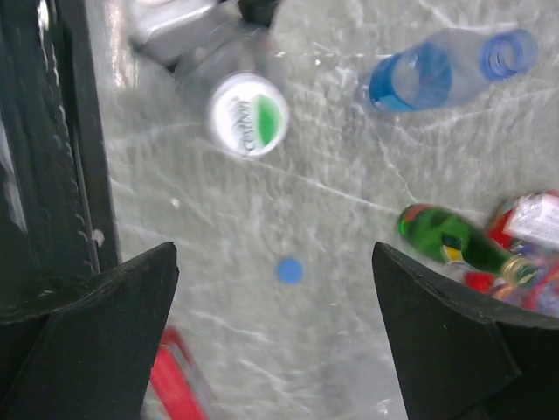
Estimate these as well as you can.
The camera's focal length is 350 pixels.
Input: If a zoomed-in crop is centered on the blue-labelled bottle at <449, 69> and I want it on the blue cap at <290, 269> instead, which way do I slide the crop, left or right?
A) left
B) right
Output: A
Input: If a tool sweeps the blue cap at <290, 269> leftward in the camera image, does the blue cap at <290, 269> get closer to the green bottle at <435, 231>?
A) no
B) yes
Output: A
Input: If I tell someone to run a cable straight from the camera to one object, which needs less cable, the blue-labelled bottle at <449, 69> or the blue cap at <290, 269>?
A) the blue-labelled bottle
B) the blue cap
Output: A
